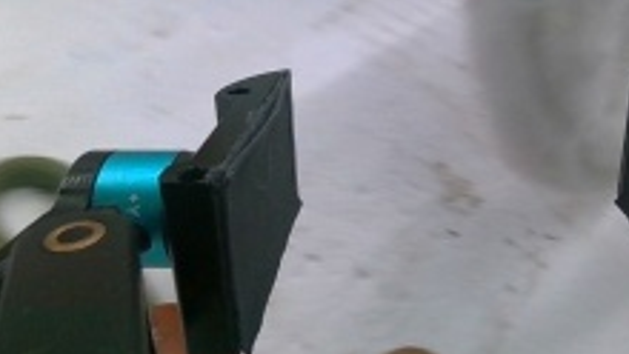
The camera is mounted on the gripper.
the surface at (4, 224) → the surface at (593, 241) length:
6 inches
camera range gap the surface at (484, 184) over the surface at (458, 295):
1 inch
camera depth of the surface at (596, 206):
8 inches
distance from camera to the surface at (130, 169):
3 inches
